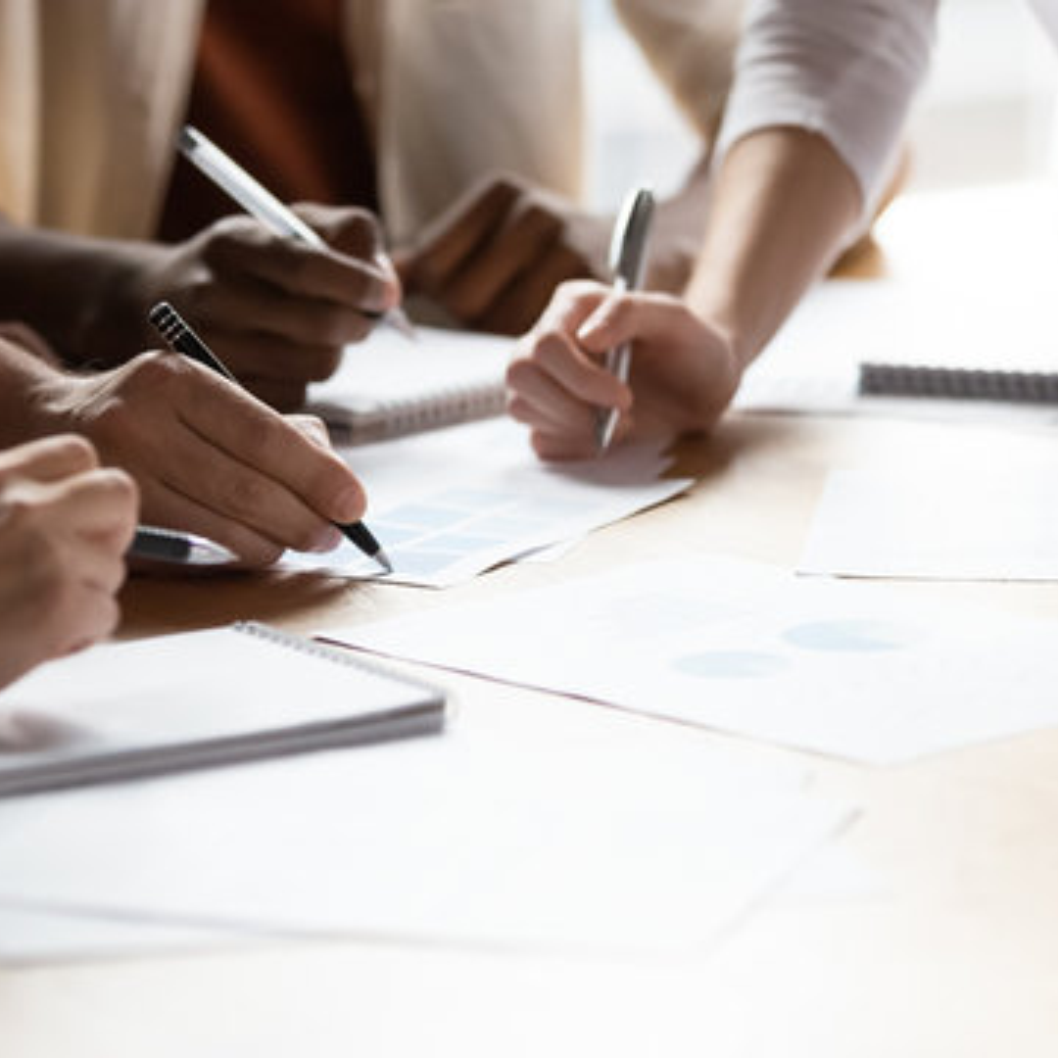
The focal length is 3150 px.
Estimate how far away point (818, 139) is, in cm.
156.9
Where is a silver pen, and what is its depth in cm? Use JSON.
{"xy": [621, 283], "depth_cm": 142.5}
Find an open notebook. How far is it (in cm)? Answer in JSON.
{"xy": [163, 712], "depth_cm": 96.3}
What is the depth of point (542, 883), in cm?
85.7
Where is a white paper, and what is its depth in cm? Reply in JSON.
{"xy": [345, 841], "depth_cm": 88.2}
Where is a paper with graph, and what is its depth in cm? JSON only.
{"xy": [803, 653], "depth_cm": 104.4}
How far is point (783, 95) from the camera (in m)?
1.575
